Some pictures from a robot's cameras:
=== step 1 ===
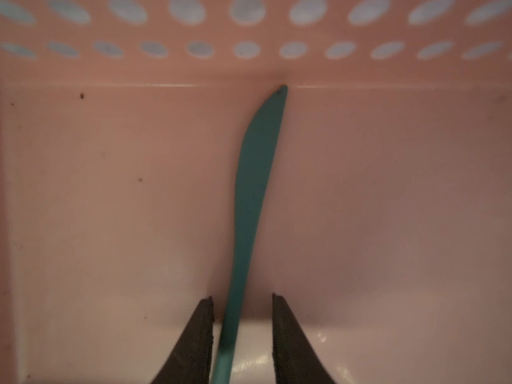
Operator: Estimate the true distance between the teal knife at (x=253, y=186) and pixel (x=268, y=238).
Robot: 0.9 inches
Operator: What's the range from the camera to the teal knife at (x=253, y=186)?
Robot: 3.4 inches
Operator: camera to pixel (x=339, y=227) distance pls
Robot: 3.7 inches
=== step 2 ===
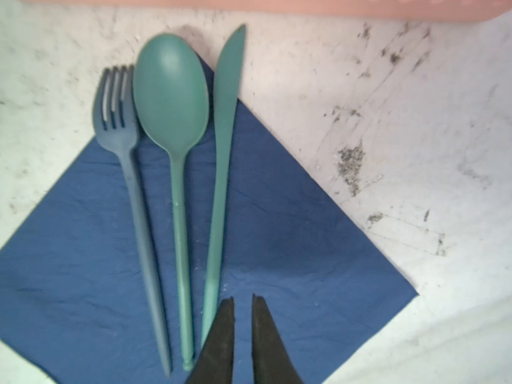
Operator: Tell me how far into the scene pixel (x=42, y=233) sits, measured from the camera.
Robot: 4.8 inches
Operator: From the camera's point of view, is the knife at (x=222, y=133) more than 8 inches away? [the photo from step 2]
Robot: No
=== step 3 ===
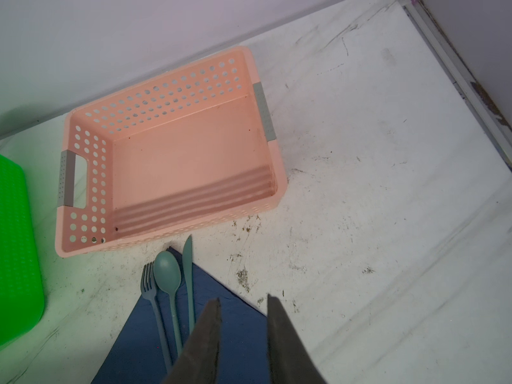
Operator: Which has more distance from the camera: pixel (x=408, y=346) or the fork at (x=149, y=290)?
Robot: The fork at (x=149, y=290)
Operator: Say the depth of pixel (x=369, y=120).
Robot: 12.7 inches
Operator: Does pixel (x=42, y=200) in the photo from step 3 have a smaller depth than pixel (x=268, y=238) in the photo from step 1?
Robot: No
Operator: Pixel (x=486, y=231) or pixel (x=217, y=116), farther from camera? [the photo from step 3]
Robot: Pixel (x=217, y=116)
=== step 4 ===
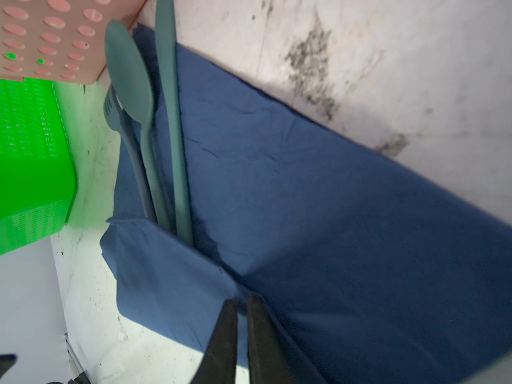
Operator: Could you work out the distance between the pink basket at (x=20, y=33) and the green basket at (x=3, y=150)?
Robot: 6.7 inches
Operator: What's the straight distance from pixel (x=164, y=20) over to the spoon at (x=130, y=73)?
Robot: 1.3 inches
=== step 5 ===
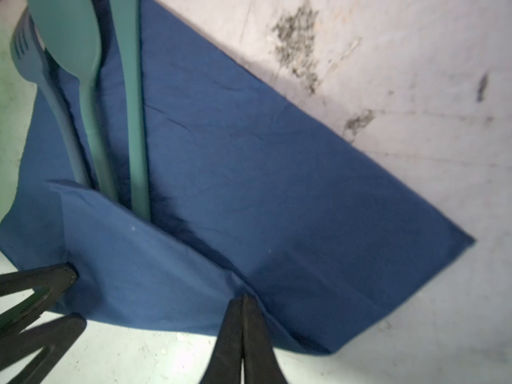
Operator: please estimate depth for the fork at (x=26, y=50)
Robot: 3.9 inches
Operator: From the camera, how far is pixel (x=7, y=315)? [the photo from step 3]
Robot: 10.4 inches
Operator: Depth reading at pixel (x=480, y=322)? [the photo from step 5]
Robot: 2.9 inches
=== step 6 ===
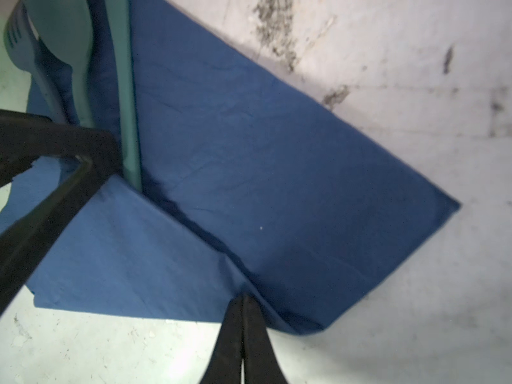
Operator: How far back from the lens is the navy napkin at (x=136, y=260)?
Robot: 4.2 inches
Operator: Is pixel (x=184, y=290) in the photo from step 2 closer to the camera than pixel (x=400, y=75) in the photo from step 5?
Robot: No
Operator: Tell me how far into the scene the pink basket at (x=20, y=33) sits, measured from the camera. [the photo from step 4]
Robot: 4.4 inches
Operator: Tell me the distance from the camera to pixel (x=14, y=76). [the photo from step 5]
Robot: 5.0 inches
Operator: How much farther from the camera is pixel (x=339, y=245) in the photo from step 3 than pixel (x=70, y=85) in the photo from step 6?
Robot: 7.0 inches
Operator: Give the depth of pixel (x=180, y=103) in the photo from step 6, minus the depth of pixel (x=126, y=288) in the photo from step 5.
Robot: -1.0 inches
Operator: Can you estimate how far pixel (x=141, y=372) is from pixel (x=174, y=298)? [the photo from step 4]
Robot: 5.9 inches
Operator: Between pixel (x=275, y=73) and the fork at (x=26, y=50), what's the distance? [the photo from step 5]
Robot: 5.1 inches
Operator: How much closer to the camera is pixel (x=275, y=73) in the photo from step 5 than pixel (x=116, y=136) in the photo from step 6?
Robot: 0.9 inches
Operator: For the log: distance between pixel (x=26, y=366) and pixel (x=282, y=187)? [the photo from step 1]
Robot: 5.2 inches
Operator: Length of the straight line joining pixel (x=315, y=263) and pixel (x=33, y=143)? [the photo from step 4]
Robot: 13.1 inches
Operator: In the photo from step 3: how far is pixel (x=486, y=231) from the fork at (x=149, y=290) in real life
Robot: 16.6 inches
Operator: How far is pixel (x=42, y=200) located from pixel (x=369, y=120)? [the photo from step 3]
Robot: 22.5 inches
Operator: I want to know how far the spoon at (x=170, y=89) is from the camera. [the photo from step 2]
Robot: 4.2 inches
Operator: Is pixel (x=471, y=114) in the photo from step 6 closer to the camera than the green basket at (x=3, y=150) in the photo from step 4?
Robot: Yes
